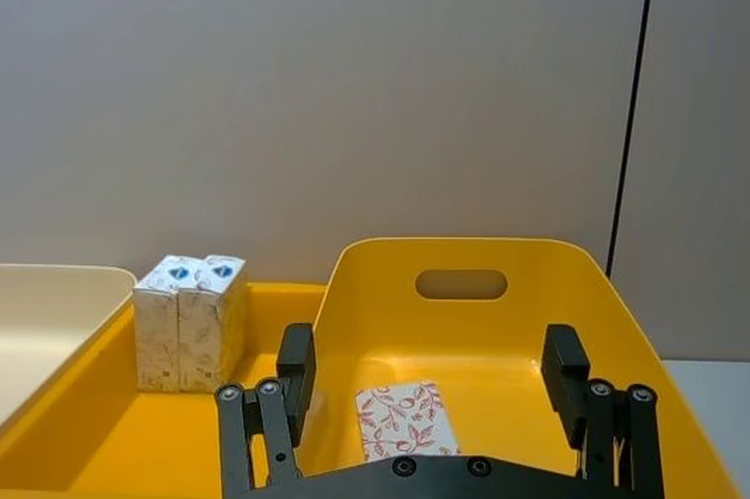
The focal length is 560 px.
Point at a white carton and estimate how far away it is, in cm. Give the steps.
Pixel: (211, 305)
Edge pixels: (212, 256), (212, 391)
Apparent size = 391 - 256 = 135 px
Real size ≈ 11.1 cm
Distance = focal length * real size / apparent size = 560 * 11.1 / 135 = 46.0 cm
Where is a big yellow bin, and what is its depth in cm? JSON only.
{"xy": [102, 478], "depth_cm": 38.0}
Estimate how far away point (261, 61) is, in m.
0.433
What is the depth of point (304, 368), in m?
0.161
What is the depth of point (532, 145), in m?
0.444
